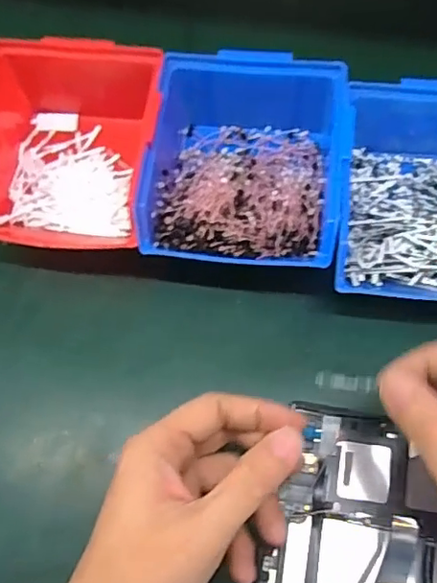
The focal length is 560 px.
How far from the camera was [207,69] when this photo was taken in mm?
383

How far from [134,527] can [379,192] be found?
285 millimetres

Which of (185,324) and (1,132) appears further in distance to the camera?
(1,132)

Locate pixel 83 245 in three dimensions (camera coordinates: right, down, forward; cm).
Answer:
(-9.3, -3.1, 39.6)

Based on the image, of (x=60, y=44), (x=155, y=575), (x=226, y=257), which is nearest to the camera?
(x=155, y=575)

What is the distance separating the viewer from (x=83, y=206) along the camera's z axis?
40.1 centimetres

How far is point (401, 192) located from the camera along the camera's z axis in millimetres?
401

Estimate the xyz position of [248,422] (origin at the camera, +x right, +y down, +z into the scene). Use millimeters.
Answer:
(15, 66, 278)

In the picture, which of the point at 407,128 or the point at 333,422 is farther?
the point at 407,128

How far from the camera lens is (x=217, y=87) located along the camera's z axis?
1.308 feet

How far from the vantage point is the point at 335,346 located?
0.373 meters

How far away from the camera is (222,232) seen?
0.356 metres

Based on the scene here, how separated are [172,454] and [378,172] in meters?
0.263

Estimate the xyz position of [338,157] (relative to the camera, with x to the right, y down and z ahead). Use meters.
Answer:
(0.073, -0.080, 0.347)

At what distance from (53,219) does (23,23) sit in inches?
27.98

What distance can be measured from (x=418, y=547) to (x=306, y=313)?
16.3cm

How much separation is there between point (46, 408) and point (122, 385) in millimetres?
50

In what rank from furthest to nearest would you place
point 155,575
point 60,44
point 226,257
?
point 60,44
point 226,257
point 155,575

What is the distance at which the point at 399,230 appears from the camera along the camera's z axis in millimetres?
367

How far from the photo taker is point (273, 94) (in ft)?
1.317

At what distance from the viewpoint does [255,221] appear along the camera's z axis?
0.370 meters

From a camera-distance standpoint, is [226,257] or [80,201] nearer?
[226,257]

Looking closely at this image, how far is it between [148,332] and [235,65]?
185 millimetres
